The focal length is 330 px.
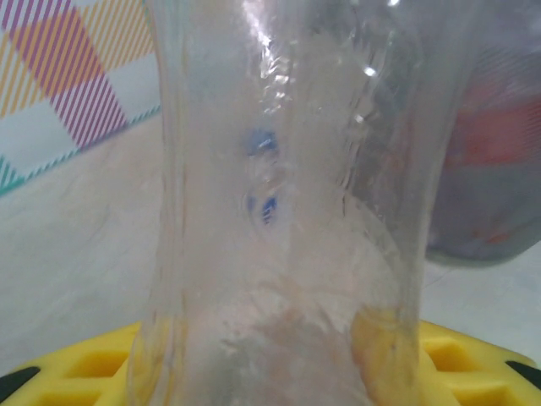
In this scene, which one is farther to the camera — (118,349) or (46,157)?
(46,157)

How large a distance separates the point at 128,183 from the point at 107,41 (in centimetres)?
20.5

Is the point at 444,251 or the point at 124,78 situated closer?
the point at 444,251

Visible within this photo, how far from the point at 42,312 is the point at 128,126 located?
1.034ft

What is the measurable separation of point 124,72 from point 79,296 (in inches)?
13.28

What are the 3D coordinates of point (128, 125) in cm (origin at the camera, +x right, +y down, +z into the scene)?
(-22.8, -13.1, 55.0)

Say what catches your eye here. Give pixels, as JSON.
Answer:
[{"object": "clear bottle", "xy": [288, 211]}]

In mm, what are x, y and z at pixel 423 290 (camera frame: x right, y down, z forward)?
(165, 90, 344)

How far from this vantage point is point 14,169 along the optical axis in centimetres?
46.8

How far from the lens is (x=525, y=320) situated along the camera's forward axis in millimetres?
324

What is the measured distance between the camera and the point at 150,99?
0.563 meters

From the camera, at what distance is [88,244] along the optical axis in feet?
1.290

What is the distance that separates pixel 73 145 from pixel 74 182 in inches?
3.42

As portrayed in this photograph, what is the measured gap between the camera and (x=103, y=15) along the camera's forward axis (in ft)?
1.450

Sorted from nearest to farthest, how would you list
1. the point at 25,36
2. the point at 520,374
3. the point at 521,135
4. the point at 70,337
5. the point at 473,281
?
the point at 520,374
the point at 521,135
the point at 70,337
the point at 473,281
the point at 25,36

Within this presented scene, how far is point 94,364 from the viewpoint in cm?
6.4

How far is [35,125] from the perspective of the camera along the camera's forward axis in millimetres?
457

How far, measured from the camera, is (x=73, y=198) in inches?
17.24
